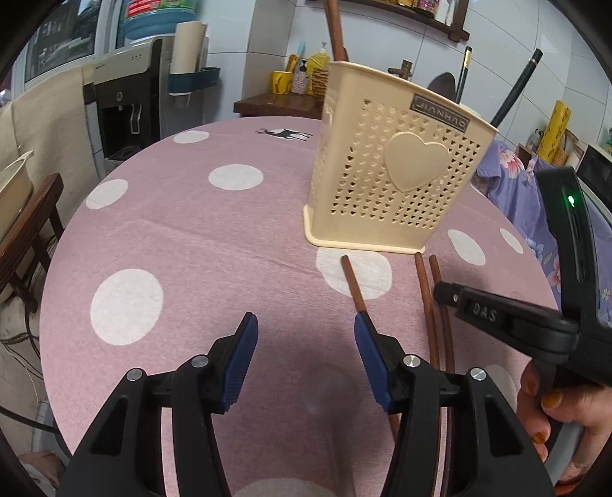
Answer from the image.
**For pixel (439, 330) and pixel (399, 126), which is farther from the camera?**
pixel (439, 330)

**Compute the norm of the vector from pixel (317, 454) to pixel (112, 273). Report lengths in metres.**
roughly 0.204 metres

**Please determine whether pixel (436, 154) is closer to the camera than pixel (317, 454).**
no

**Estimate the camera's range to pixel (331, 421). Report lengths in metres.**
roughly 0.113 metres

